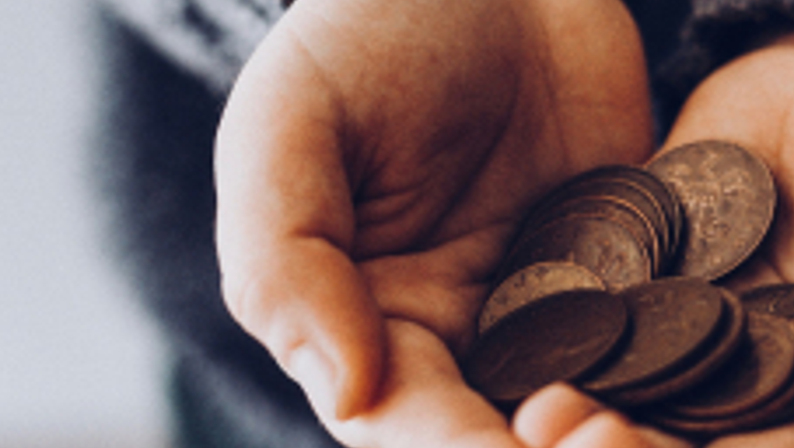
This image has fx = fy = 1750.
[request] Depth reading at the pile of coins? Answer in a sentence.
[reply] The estimated depth of the pile of coins from the camera is 299 mm.
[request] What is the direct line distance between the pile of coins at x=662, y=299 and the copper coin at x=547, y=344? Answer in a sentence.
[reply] Taking depth into account, the pile of coins at x=662, y=299 and the copper coin at x=547, y=344 are 23 mm apart.
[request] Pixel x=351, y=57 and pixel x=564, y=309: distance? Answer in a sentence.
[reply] Taking depth into account, pixel x=351, y=57 and pixel x=564, y=309 are 55 mm apart.
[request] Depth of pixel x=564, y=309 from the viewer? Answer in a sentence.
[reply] Pixel x=564, y=309 lies at roughly 295 mm from the camera.
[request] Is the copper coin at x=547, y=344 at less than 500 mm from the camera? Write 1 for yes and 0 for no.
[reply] 1
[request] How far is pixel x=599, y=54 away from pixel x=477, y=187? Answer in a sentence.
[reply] The straight-line distance between pixel x=599, y=54 and pixel x=477, y=187 is 34 mm.
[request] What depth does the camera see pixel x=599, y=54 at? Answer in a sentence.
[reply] The depth of pixel x=599, y=54 is 323 mm.
